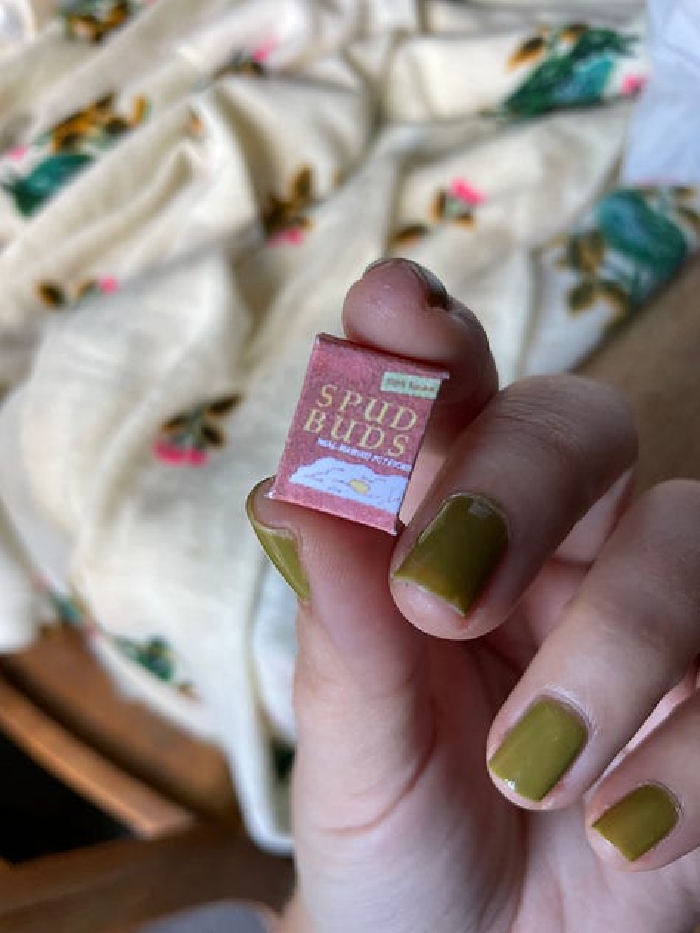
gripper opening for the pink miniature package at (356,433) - 16 mm
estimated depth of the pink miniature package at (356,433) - 174 mm
